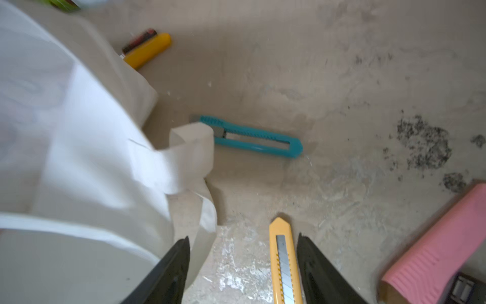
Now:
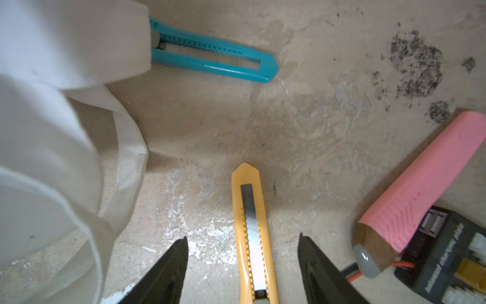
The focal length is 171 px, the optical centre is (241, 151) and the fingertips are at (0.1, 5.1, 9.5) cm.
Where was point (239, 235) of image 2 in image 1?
[274, 276]
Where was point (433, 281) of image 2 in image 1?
out of view
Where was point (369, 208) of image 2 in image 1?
[391, 267]
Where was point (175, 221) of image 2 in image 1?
[226, 259]
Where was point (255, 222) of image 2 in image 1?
[287, 267]
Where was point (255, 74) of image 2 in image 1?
[286, 151]
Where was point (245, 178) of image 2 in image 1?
[279, 230]
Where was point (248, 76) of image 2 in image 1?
[281, 153]
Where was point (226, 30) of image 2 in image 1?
[266, 122]
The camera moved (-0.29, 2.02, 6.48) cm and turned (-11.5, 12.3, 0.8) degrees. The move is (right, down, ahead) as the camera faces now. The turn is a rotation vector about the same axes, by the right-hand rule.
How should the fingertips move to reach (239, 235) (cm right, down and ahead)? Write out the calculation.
In image 1: (274, 276)
Lens distortion: small
With the camera's turn undone = (274, 276) rotated by (11.5, -12.3, -0.8) degrees = (237, 228)
Disparity in y = 228 - 235 = -7 px, too small to triangulate
Depth ≈ 13.7 cm
Right of the camera ≈ -0.2 cm
Down from the camera ≈ 6.3 cm
Offset = (right, down, depth) - fingertips = (-0.2, 6.3, 13.7) - (0.1, 5.1, 9.5) = (-0.3, 1.2, 4.2) cm
Would closing now pinch that exact spot? no
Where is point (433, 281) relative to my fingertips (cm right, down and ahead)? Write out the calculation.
In image 1: out of view, so can't triangulate
Depth ≈ 13.4 cm
Right of the camera ≈ 15.1 cm
Down from the camera ≈ 9.6 cm
Offset = (right, down, depth) - fingertips = (15.1, 9.6, 13.4) - (0.1, 5.1, 9.5) = (15.0, 4.5, 3.9) cm
Would closing now pinch that exact spot? no
